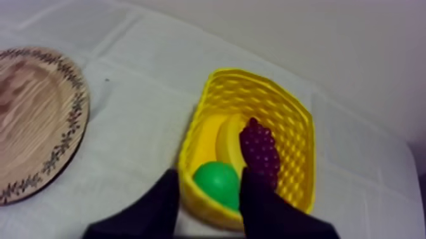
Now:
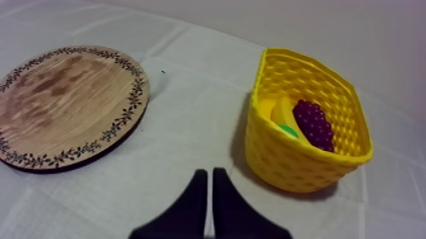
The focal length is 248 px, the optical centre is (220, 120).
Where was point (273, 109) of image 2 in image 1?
[220, 128]
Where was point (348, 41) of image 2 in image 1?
[321, 43]
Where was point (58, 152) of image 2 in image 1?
[5, 185]
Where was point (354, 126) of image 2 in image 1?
[302, 164]
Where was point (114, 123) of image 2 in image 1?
[53, 152]
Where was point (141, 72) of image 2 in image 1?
[83, 84]
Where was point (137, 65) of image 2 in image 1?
[79, 74]
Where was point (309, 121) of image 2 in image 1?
[255, 151]
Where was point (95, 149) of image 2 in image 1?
[37, 183]
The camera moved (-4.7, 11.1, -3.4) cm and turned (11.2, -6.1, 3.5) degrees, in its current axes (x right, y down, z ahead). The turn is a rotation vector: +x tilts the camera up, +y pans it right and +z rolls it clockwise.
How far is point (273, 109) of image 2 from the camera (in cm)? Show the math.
In image 1: (220, 128)
Lens distortion: small
Corrected for the turn = (220, 128) rotated by (-11.2, 6.1, -3.5) degrees = (249, 177)
Disparity in y = 177 - 109 = 68 px
Pixels from centre = 177 - 120 = 57 px
Depth = (focal length · move down - pixels from centre · move ahead) / disparity = (248 · 11.1 - 57 · (-3.4)) / 68 = (2752.8 - (-193.8)) / 68 = 2946.6 / 68 = 43.3 cm
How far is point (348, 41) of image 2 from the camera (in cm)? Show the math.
In image 1: (321, 43)
Lens distortion: too large to triangulate
Depth ≈ 55.0 cm
